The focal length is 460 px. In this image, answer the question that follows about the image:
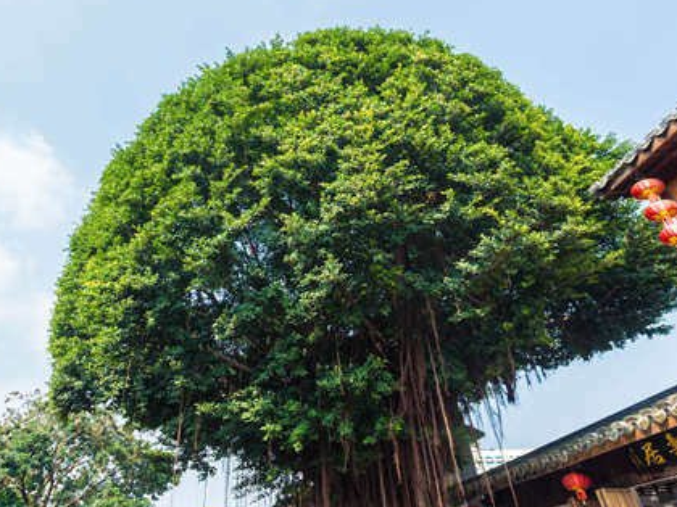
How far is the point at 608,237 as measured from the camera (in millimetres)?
7126

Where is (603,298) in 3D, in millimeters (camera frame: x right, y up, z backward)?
(4656, -787, -8068)

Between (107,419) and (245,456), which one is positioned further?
(107,419)

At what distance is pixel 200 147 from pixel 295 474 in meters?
5.06

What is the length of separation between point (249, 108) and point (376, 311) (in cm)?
353

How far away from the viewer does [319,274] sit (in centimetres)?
531

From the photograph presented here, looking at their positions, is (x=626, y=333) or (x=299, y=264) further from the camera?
(x=626, y=333)

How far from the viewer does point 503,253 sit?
5.33 meters

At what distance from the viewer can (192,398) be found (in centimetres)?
632

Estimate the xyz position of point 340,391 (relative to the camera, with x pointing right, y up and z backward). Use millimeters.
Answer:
(23, -1624, -5387)

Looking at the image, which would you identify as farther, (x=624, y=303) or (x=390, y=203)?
(x=624, y=303)

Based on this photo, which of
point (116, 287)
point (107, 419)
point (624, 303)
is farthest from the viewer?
point (107, 419)

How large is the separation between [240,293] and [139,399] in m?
2.05

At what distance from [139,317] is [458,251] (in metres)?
4.33

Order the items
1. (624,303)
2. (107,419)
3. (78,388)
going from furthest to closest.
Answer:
(107,419)
(624,303)
(78,388)

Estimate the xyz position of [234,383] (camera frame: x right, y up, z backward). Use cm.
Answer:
(-145, -181, -636)

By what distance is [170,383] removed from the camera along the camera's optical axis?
5.95 m

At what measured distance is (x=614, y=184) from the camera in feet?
17.0

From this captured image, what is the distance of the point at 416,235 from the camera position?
6386 mm

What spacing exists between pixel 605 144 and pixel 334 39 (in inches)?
201

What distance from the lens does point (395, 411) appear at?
6.20m

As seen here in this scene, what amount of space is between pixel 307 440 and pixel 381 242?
9.07 feet

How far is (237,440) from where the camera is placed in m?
6.47
